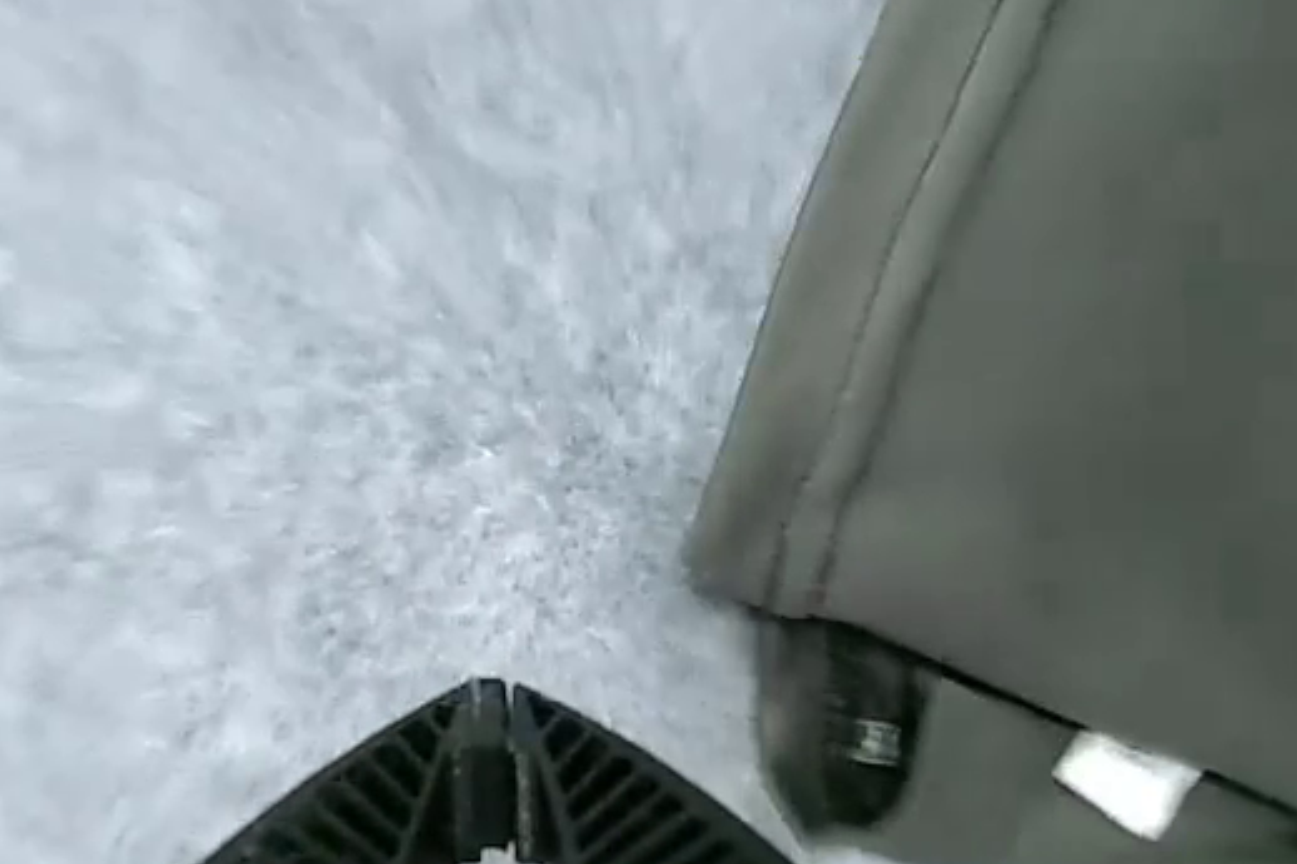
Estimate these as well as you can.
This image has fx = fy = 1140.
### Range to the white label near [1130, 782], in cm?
17.2 cm

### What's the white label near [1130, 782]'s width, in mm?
11 mm

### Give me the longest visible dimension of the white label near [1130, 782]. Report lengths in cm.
2.0 cm

